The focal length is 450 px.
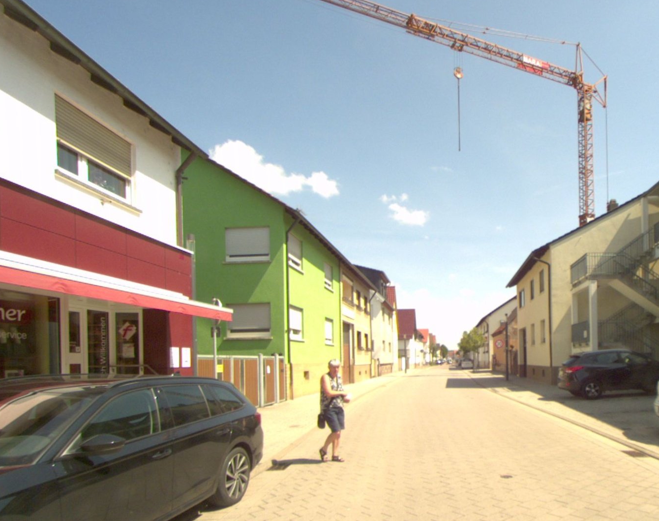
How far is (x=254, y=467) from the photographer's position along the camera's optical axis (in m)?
5.51

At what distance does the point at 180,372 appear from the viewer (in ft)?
34.8

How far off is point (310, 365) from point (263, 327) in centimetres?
328

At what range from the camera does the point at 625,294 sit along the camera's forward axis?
58.7 feet

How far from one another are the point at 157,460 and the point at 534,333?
2679 centimetres

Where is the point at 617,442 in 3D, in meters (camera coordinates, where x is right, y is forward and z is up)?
(5.71, 7.44, -3.50)

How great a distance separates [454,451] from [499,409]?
7.12 meters

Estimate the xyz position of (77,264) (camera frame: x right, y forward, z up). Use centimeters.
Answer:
(-387, 851, -19)

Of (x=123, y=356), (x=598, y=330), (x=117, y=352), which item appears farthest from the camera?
(x=598, y=330)

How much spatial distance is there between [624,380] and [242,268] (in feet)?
47.2

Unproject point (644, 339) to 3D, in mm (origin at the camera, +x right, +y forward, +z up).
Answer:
(15377, 18954, -3468)

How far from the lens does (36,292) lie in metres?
5.98

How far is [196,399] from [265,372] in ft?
35.1

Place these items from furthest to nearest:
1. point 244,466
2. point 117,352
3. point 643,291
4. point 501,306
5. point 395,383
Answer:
point 501,306 → point 395,383 → point 643,291 → point 117,352 → point 244,466

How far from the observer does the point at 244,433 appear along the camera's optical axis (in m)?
5.37

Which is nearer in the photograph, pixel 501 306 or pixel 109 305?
pixel 109 305

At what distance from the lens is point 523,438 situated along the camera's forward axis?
28.0 feet

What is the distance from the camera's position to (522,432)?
9.13 m

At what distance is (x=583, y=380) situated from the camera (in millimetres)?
12930

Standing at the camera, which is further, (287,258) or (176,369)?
(287,258)

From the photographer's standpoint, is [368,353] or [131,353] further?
[368,353]

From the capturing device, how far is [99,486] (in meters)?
3.44

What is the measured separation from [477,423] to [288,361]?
8.61 metres
